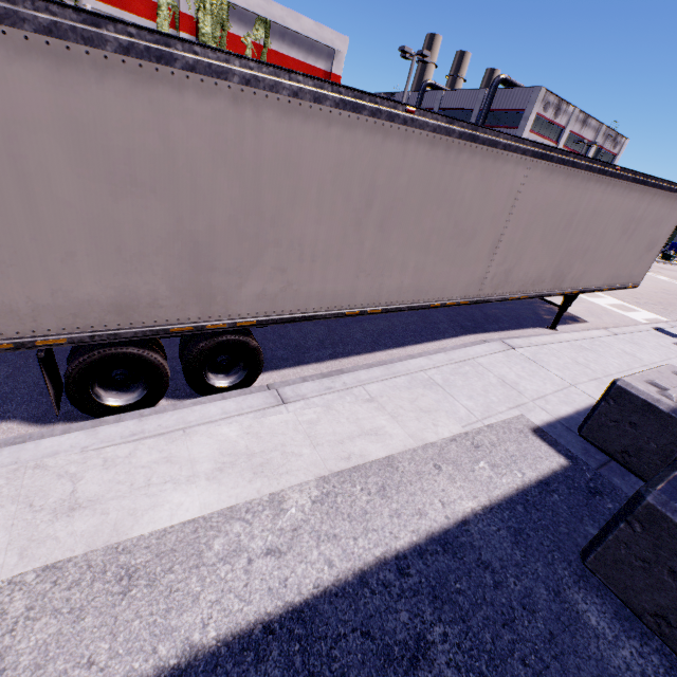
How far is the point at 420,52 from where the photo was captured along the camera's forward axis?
21.9 m

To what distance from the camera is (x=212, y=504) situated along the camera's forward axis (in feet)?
9.70

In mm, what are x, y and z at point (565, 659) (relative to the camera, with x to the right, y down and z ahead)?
(1623, 2297, 2422)

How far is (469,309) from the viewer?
959 cm

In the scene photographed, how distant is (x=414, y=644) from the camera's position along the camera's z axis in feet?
7.55

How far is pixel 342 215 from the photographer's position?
440 cm

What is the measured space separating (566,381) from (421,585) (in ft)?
16.8

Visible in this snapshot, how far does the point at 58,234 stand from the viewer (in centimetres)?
311

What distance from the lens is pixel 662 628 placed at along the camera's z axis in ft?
8.20

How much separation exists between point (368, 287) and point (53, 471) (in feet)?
13.8

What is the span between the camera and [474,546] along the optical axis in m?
3.04

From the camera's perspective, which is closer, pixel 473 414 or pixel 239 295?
pixel 239 295

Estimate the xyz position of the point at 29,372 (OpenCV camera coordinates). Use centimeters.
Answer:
(-436, 48, 477)

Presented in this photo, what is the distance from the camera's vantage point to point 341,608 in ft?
7.85

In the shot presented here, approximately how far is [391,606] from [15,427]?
4.53 meters

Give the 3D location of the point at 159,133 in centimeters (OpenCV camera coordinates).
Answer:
(-164, -187, 309)

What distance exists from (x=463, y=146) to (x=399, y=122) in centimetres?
122

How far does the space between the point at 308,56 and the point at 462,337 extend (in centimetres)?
2853

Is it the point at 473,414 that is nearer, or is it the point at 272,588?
the point at 272,588

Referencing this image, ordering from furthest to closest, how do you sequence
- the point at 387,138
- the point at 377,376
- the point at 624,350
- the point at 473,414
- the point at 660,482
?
1. the point at 624,350
2. the point at 377,376
3. the point at 473,414
4. the point at 387,138
5. the point at 660,482

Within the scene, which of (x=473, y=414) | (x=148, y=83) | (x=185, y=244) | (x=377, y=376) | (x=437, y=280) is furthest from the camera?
(x=437, y=280)

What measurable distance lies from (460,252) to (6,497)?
6306 millimetres
